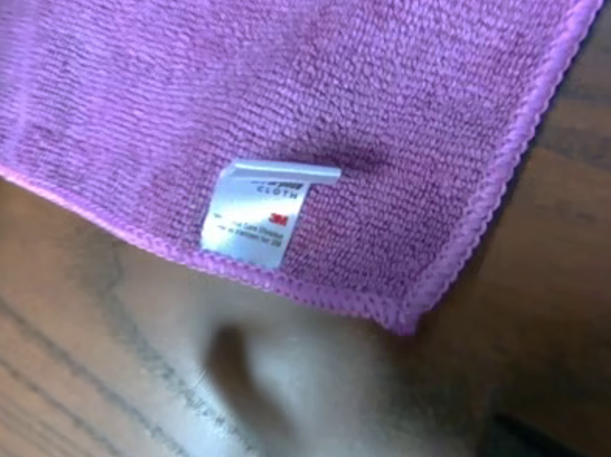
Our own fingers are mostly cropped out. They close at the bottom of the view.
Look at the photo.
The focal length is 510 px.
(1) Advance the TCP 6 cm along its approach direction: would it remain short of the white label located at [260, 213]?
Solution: Nope.
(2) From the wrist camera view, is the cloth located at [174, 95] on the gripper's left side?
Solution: Yep.
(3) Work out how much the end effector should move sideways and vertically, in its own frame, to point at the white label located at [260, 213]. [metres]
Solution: You'd move 0.006 m right and 0.036 m up.
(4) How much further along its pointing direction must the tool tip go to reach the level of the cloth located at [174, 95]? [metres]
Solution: I'd say 0.059 m.
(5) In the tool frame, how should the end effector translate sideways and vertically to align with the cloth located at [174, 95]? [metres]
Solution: Move 0.014 m left and 0.058 m up.
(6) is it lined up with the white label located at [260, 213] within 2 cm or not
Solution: Nope.
